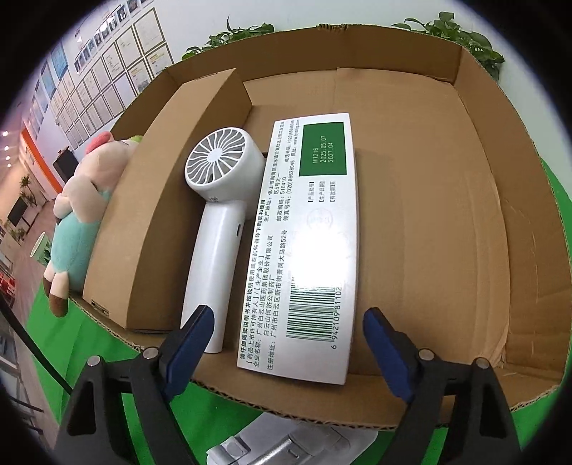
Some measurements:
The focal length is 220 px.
Is the width of the white medicine box above 11 cm? Write 1 for yes and 0 for no.
0

Okay, the white handheld fan versus the white medicine box: which one's closer to the camera?
the white medicine box

distance camera the folded brown carton
~13.3 cm

how far the white handheld fan at x=218, y=229 from the white medicine box at x=311, y=243
~6.3 cm

